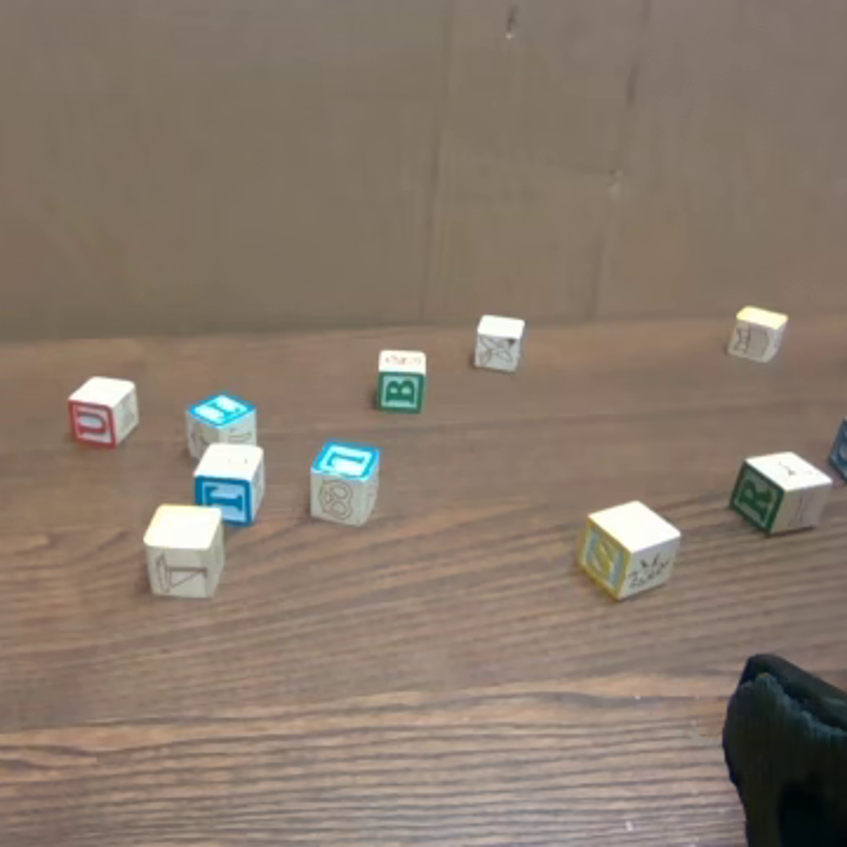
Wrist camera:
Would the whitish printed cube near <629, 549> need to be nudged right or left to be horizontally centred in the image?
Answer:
Left.
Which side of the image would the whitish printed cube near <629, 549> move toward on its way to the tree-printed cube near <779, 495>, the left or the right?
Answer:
Right.
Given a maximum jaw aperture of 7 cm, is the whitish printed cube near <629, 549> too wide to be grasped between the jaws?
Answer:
No.
